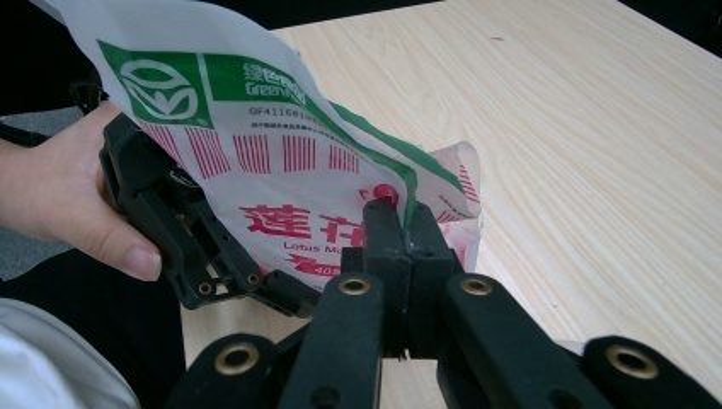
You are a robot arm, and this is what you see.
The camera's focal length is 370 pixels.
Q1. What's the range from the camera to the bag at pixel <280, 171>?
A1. 4.4 in.

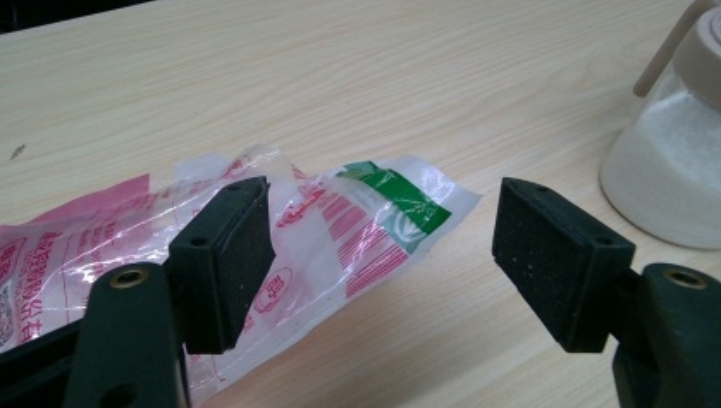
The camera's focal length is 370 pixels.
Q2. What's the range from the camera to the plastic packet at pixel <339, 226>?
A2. 5.5 in.

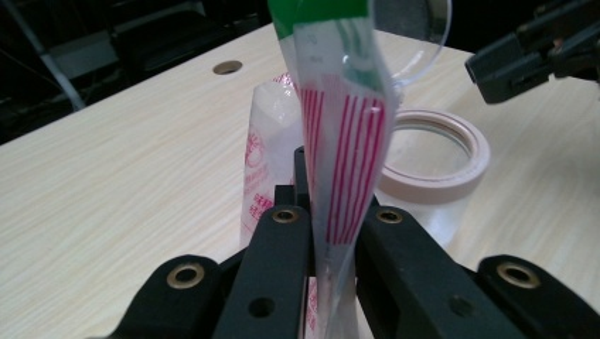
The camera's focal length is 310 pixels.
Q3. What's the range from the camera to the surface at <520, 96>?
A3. 14.6 in.

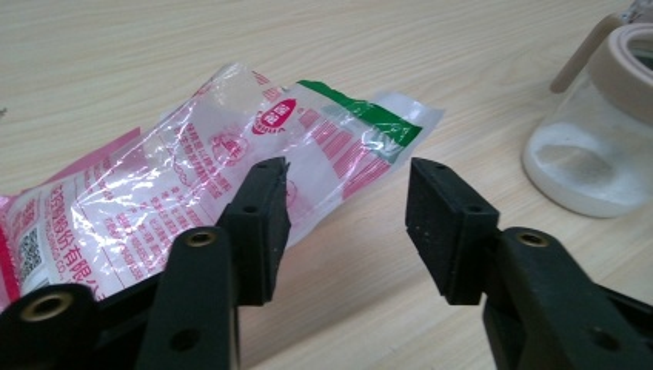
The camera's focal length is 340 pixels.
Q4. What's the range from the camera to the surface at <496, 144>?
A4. 10.2 in.

